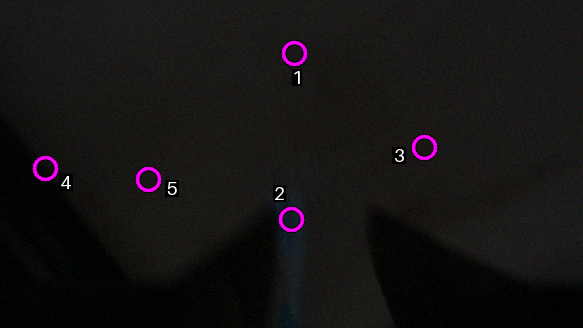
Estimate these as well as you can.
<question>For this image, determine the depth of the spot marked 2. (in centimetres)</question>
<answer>15.2</answer>
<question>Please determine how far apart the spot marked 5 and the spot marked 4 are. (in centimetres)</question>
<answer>5.9</answer>
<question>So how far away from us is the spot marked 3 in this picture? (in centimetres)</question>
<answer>13.5</answer>
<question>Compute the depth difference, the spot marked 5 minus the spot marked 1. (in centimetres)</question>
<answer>2.5</answer>
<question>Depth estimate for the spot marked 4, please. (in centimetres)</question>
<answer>15.9</answer>
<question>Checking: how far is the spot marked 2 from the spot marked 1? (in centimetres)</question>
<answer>8.0</answer>
